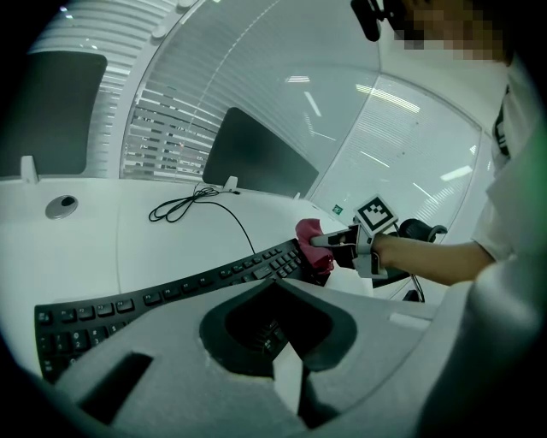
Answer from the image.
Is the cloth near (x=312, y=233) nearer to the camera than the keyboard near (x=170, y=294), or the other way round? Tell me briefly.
Looks like the keyboard.
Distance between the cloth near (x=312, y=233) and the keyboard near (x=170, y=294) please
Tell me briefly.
Looks like 30.1 centimeters.
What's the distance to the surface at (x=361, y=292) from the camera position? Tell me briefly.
Roughly 28.7 centimeters.
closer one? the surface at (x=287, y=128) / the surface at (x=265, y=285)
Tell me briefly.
The surface at (x=265, y=285) is nearer the lens.
